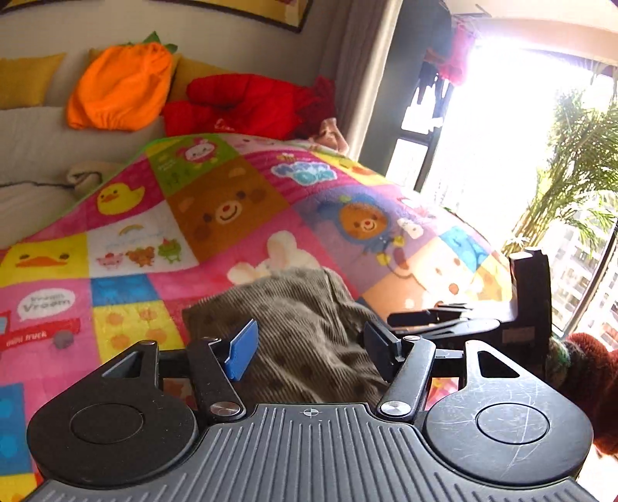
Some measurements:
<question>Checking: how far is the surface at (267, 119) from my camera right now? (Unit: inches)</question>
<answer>Looks like 32.1 inches.</answer>
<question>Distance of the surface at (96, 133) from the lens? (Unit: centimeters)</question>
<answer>The camera is 69.9 centimeters from the surface at (96, 133).</answer>
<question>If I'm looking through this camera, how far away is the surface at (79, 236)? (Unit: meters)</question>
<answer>About 0.452 meters from the camera.</answer>
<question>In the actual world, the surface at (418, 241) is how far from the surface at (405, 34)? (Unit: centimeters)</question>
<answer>My estimate is 106.3 centimeters.</answer>
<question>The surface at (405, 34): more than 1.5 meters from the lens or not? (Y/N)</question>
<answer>N.</answer>
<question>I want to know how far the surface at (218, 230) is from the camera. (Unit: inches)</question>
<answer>Estimated at 20.3 inches.</answer>
